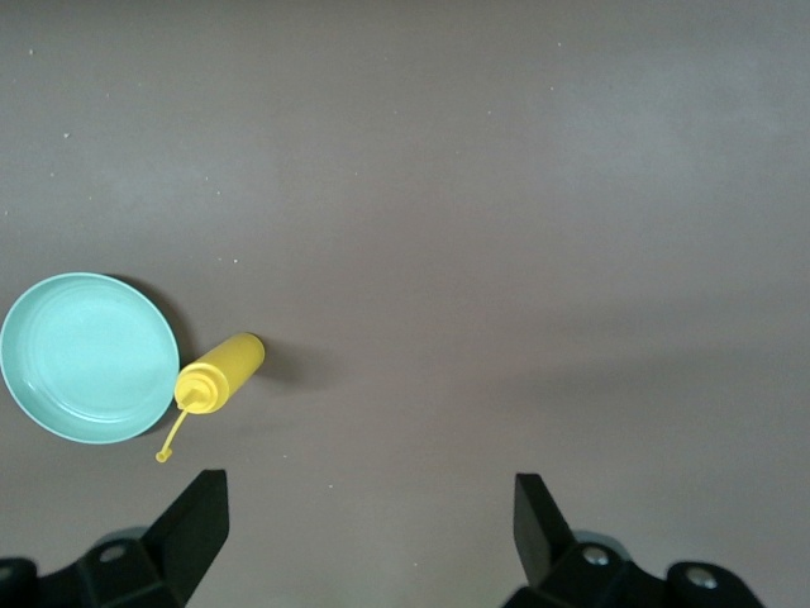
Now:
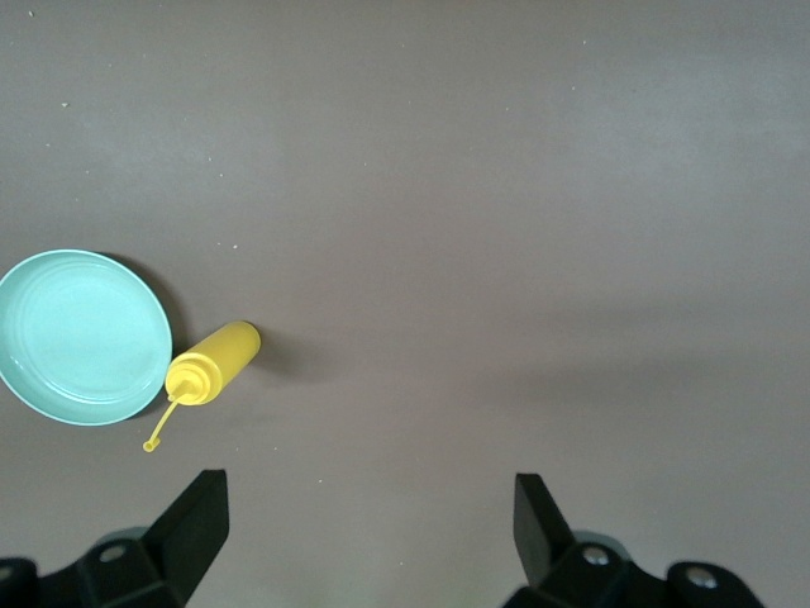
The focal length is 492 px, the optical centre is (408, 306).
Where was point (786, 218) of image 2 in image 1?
[768, 201]
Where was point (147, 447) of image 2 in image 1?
[160, 458]
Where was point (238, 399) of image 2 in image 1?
[246, 409]
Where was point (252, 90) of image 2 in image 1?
[244, 110]
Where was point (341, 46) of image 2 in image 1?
[326, 62]
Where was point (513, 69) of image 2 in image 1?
[492, 74]
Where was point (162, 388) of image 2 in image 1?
[172, 401]
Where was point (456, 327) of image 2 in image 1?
[453, 326]
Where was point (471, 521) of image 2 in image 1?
[481, 517]
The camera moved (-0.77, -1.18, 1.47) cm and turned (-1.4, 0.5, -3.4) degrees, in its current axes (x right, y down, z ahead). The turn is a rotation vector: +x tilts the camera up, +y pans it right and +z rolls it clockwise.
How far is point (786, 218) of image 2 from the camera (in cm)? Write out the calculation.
In image 1: (768, 201)
Lens distortion: small
With the camera's turn undone = (768, 201) rotated by (1.4, -0.5, 3.4) degrees = (769, 211)
Parallax in x = 769 − 786 = -17 px
Pixels from centre = 769 − 408 = 361 px
Depth = (focal length × move right − pixels from centre × move ahead) / parallax = (492 × (-0.77) − 361 × 1.47) / (-17) = (-378.84 − 530.67) / (-17) = -909.51 / (-17) = 53.5 cm
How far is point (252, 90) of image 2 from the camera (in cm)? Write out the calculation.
In image 1: (244, 110)
Lens distortion: small
With the camera's turn undone = (244, 110) rotated by (1.4, -0.5, 3.4) degrees = (250, 86)
Parallax in y = 86 − 90 = -4 px, too small to triangulate
Depth ≈ 50.6 cm
